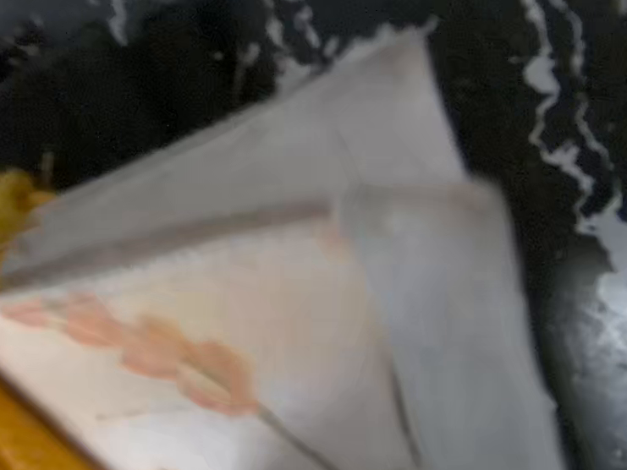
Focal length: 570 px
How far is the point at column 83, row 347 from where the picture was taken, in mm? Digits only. 90
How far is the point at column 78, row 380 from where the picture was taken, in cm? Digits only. 9.4
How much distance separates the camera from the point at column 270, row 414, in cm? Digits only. 8.7
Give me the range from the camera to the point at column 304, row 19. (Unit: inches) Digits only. 3.7
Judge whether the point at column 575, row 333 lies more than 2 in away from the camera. Yes.
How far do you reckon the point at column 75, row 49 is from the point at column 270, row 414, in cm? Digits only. 6.8
